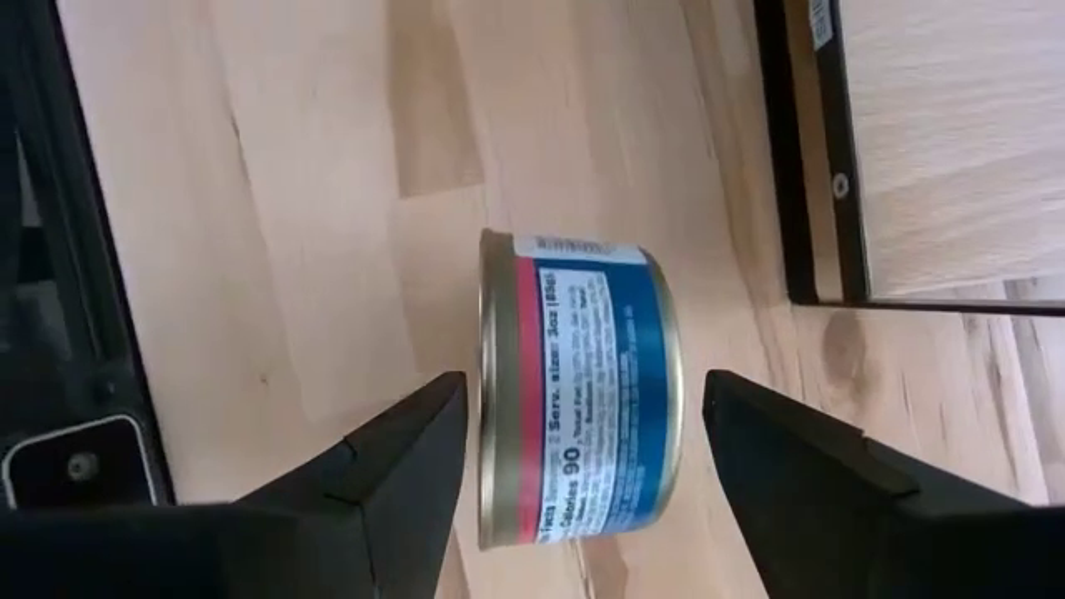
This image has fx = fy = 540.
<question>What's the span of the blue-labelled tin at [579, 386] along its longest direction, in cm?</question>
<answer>7.0 cm or so.</answer>
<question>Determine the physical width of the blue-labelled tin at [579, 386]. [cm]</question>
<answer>Probably around 4.3 cm.</answer>
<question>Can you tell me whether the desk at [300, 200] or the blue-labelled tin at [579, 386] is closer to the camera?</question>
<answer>The nearer one is the blue-labelled tin.</answer>
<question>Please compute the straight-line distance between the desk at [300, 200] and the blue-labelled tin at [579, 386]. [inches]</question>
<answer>My estimate is 5.2 in.</answer>
